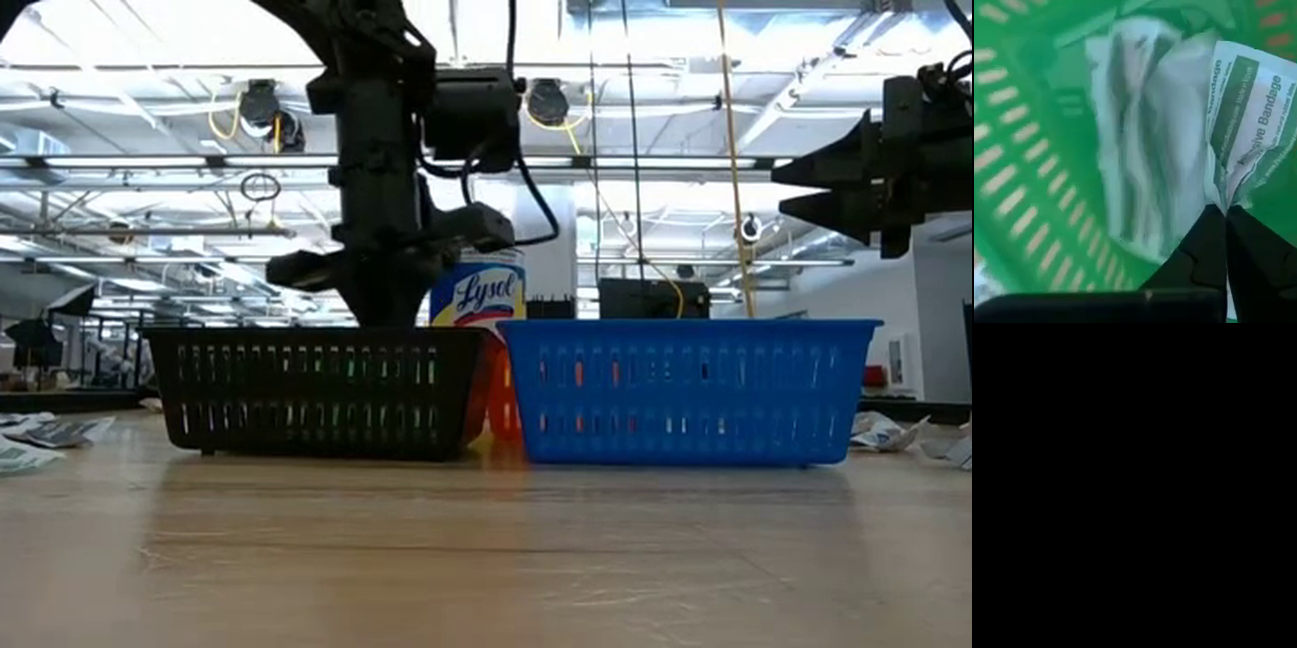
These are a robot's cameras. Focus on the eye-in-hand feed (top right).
Q: What distance is there between point [1209, 52] and the white-and-green bandage packet at [1255, 123]?
1: 1.1 in
2: 0.6 in
A: 1: 1.1 in
Q: Tell me which of the white-and-green bandage packet at [1255, 123] and point [1062, 301] sits nearer to the lens.
1: point [1062, 301]
2: the white-and-green bandage packet at [1255, 123]
A: 1: point [1062, 301]
Q: Estimate depth: point [1123, 54].
1: 2.3 in
2: 1.1 in
3: 0.5 in
4: 4.8 in
A: 4: 4.8 in
Q: please estimate depth for point [1018, 43]
1: 26.5 in
2: 5.0 in
3: 8.7 in
4: 15.2 in
A: 2: 5.0 in
Q: What's the distance from my viewpoint to point [1132, 225]?
1: 10.0 in
2: 5.4 in
A: 2: 5.4 in
